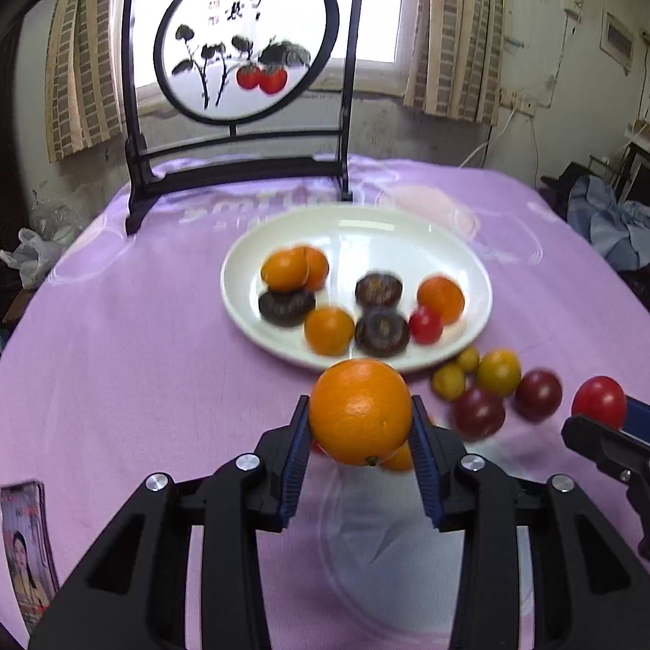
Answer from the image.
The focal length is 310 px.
Someone directly behind the camera, looking where it looks, wants to face the yellow fruit @ (448,382). Should they turn right or left?
Right
If the camera faces along -z, as in OpenGL, which would have the smaller z coordinate, the yellow fruit @ (448,382) or the orange fruit @ (359,405)?
The yellow fruit
